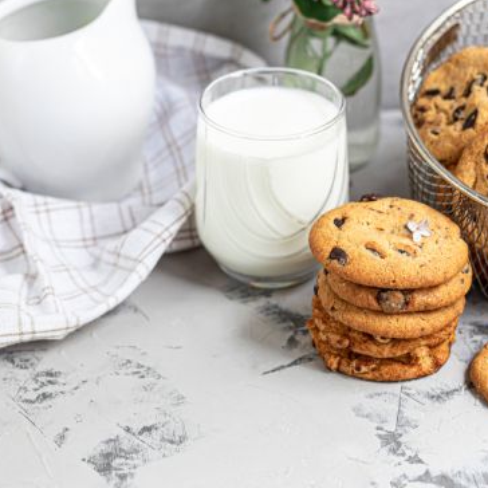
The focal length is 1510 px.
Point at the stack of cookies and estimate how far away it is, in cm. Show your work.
Location: (388, 288)
Edges: (381, 380), (393, 197)
Size in the image = √((393 - 381)² + (380 - 197)²) = 183 px
Actual size ≈ 7.9 cm
Depth = focal length × actual size / size in the image = 1510 × 7.9 / 183 = 65.2 cm
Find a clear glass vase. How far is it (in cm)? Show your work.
Location: (345, 73)
Edges: (298, 14), (374, 150)
Size in the image = √((374 - 298)² + (150 - 14)²) = 156 px
Actual size ≈ 8.1 cm
Depth = focal length × actual size / size in the image = 1510 × 8.1 / 156 = 78.4 cm
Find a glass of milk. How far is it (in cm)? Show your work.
Location: (268, 170)
Edges: (252, 283), (282, 69)
Size in the image = √((282 - 252)² + (283 - 69)²) = 216 px
Actual size ≈ 10.1 cm
Depth = focal length × actual size / size in the image = 1510 × 10.1 / 216 = 70.6 cm
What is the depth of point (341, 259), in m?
0.645
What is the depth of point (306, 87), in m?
0.725
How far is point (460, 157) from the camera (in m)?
0.697
